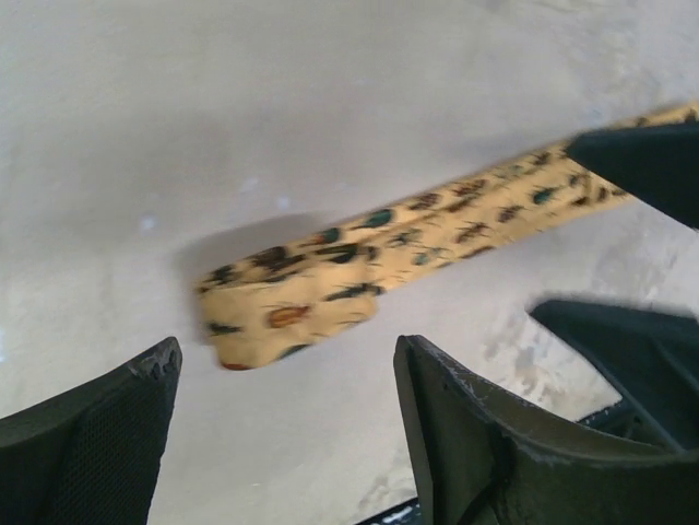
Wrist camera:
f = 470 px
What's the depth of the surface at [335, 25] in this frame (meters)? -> Close to 0.250 m.
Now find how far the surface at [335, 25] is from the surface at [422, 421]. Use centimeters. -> It's about 21.0 cm.
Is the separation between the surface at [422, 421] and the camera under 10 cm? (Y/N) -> N.
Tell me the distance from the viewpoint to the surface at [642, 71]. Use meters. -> That's 0.414 m.
